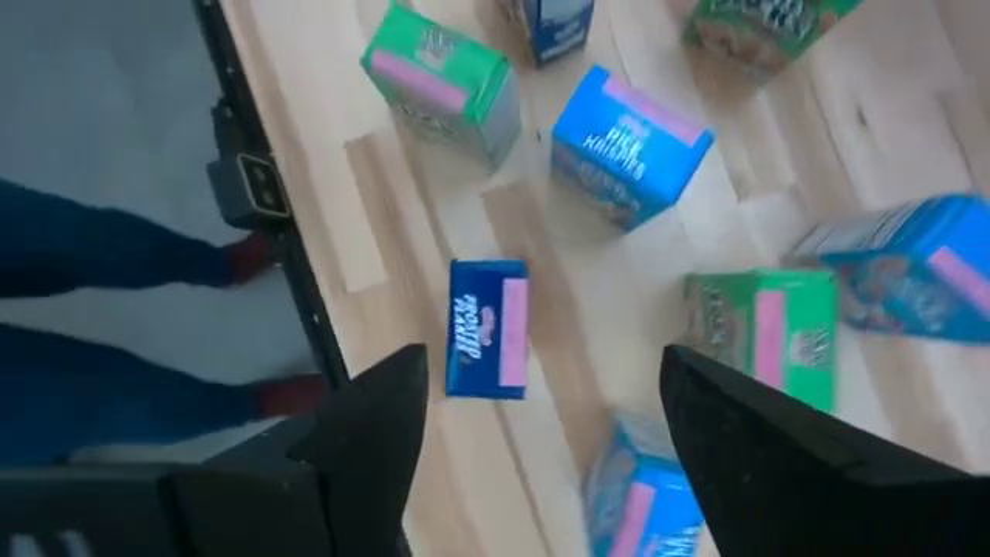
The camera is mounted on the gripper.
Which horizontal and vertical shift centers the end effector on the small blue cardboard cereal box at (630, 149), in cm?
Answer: You'd go 5.6 centimetres to the right and 2.9 centimetres up.
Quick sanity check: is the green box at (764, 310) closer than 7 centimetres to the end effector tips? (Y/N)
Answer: N
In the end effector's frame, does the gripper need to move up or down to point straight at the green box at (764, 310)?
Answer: To aim directly at the green box at (764, 310), the end effector must shift, in its own frame, down.
